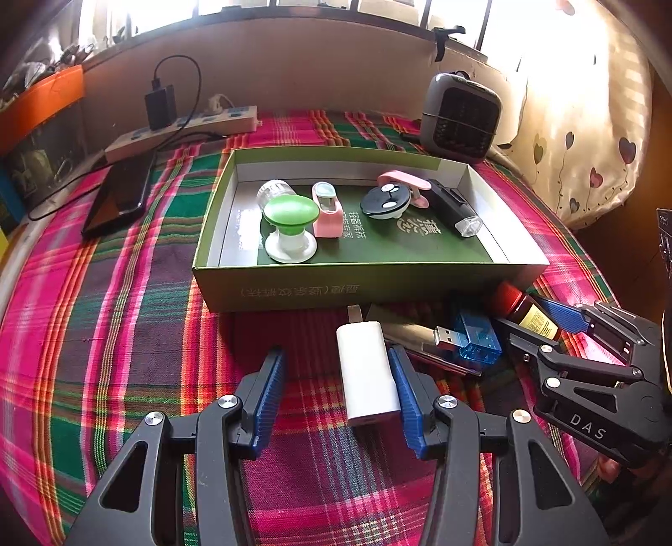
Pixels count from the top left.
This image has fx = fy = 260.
the red cap depth value: 13.6 centimetres
pixel of the black round gadget: x=387, y=202
farther one between point x=152, y=369 and point x=377, y=87: point x=377, y=87
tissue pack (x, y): no tissue pack in this image
sensor-to-point x=259, y=219 distance: 18.4 centimetres
black phone in frame: yes
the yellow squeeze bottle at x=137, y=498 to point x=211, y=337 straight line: can't see any yellow squeeze bottle
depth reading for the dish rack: dish rack not visible
